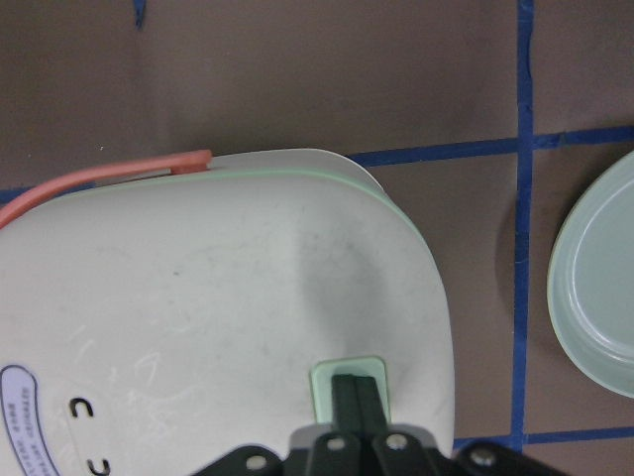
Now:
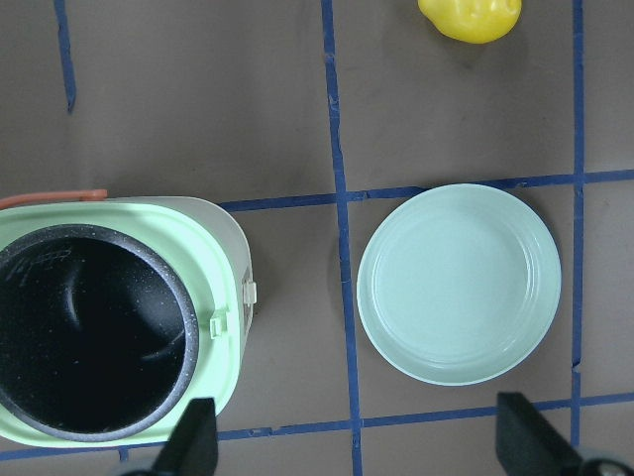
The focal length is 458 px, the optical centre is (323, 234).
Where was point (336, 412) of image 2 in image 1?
[493, 425]
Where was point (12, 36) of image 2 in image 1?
out of view
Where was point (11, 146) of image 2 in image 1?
[61, 80]
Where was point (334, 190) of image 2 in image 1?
[515, 134]
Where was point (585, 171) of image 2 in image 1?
out of view
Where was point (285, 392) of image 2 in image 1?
hidden
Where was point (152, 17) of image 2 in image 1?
out of view
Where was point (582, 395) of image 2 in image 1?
out of view
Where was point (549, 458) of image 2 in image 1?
on the gripper
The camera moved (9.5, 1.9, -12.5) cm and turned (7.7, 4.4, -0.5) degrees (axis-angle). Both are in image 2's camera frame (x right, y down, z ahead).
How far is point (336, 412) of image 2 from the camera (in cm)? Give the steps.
Same point in image 1: (493, 425)
Lens distortion: small
Without the rotation = (493, 425) rotated by (-7.7, -4.4, 0.5) degrees = (462, 497)
Parallax in x = 462 - 336 = 126 px
Pixels from centre = 462 - 323 = 139 px
Depth = (focal length * move right - pixels from centre * move ahead) / parallax = (458 * 9.5 - 139 * (-12.5)) / 126 = (4351 - (-1737.5)) / 126 = 6088.5 / 126 = 48.3 cm
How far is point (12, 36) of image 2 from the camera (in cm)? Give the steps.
Same point in image 1: out of view, so can't triangulate
Depth by eye ~ 41.7 cm
